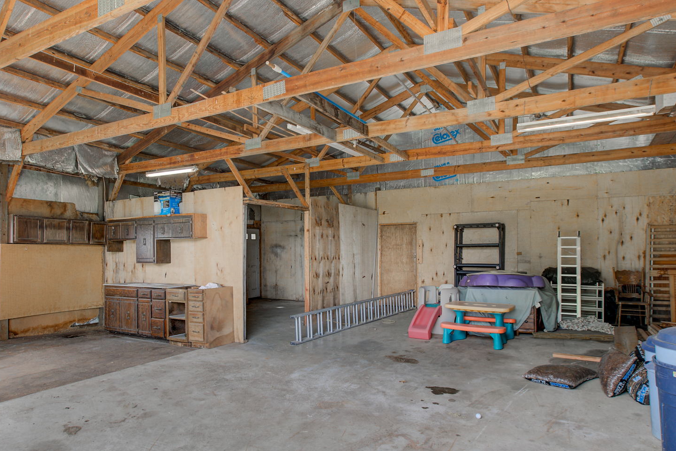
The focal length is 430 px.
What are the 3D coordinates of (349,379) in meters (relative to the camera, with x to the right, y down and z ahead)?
(0.13, 1.90, 5.13)

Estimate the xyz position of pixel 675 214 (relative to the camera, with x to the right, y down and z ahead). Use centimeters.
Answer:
(689, -18, 937)

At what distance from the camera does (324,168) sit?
949cm

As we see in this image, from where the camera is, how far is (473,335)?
25.6 ft

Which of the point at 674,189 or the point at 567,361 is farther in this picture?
the point at 674,189

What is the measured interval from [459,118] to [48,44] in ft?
15.6

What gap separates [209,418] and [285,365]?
6.44 ft

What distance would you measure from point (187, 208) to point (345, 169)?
4.78 meters

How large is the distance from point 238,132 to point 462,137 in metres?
6.16

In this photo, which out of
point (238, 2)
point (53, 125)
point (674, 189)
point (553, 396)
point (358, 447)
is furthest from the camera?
point (674, 189)

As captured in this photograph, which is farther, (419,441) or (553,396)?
(553,396)

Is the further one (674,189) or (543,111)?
(674,189)

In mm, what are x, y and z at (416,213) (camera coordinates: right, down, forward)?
(2086, -288, 11847)

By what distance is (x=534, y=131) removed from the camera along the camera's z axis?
6.76 metres

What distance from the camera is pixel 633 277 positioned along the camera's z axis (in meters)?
9.43

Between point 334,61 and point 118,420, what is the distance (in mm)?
6342

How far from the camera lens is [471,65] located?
643 centimetres

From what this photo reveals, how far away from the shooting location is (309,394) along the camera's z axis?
457cm

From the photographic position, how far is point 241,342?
7212 millimetres

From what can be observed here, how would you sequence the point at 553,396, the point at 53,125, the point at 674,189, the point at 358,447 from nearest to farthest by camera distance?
the point at 358,447 → the point at 553,396 → the point at 53,125 → the point at 674,189

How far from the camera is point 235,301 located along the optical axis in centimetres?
738

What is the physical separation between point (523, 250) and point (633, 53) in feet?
17.3

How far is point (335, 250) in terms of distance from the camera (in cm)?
1004
